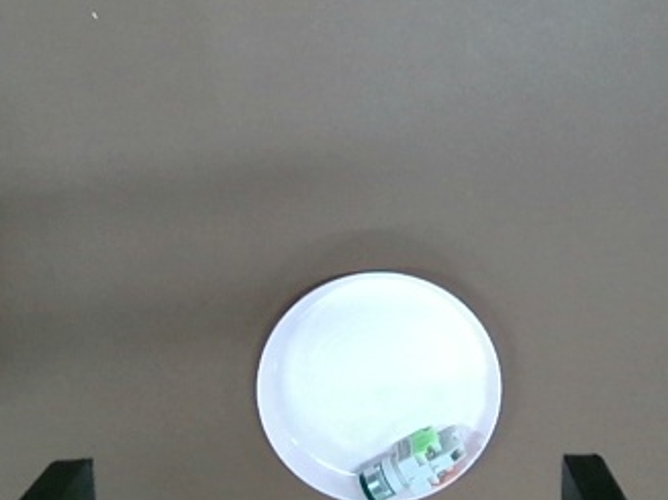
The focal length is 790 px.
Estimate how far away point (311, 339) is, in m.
0.600
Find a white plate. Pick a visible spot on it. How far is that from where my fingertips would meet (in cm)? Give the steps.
Where the fingertips would meet: pixel (328, 472), depth ≈ 16.4 cm
White plate: pixel (378, 356), depth ≈ 60.4 cm
Forward = object depth − fingertip depth = 60.4 − 16.4 = 44.0 cm
Right of the fingertips ≈ 0.9 cm
Down from the fingertips ≈ 7.1 cm
Straight-line distance = √(forward² + right² + down²) = √(44.0² + 0.9² + 7.1²) = 44.6 cm
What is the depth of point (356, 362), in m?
0.604
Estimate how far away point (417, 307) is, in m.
0.598
